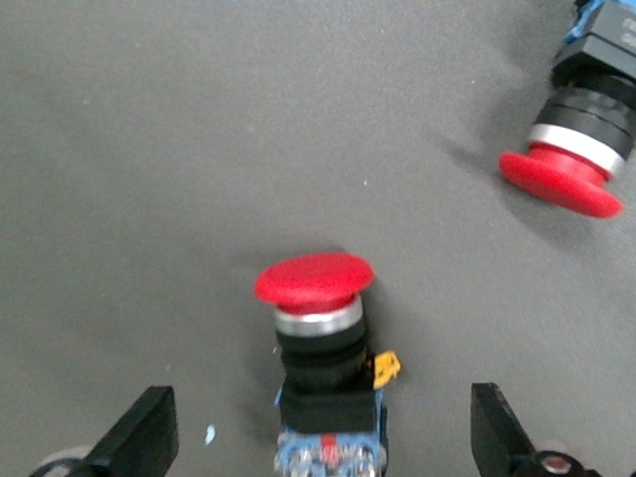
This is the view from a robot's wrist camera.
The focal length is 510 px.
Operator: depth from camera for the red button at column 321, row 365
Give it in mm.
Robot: 162 millimetres
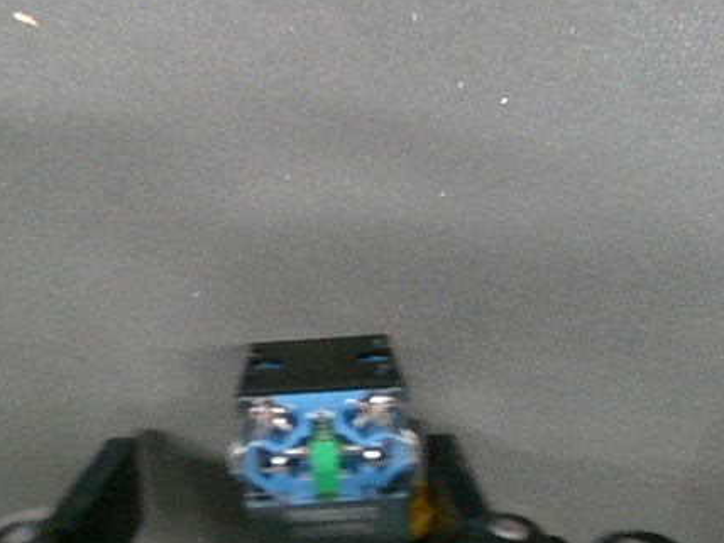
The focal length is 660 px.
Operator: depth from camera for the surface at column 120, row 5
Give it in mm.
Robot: 134 millimetres
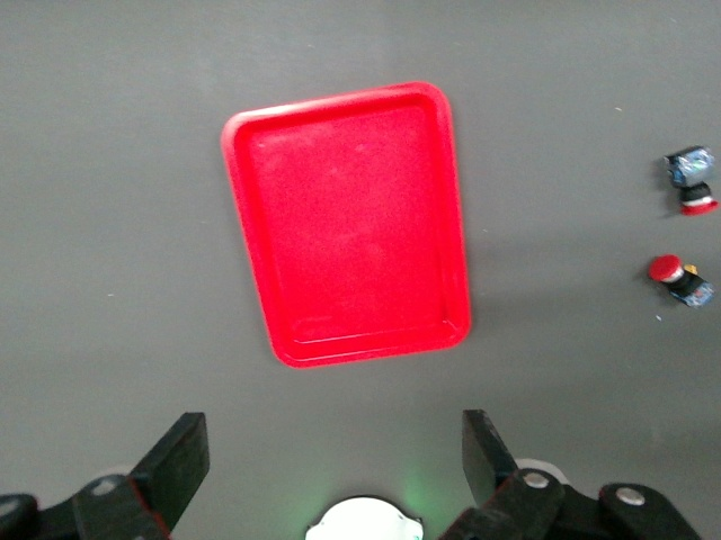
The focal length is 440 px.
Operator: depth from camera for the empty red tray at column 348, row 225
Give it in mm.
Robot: 562 millimetres
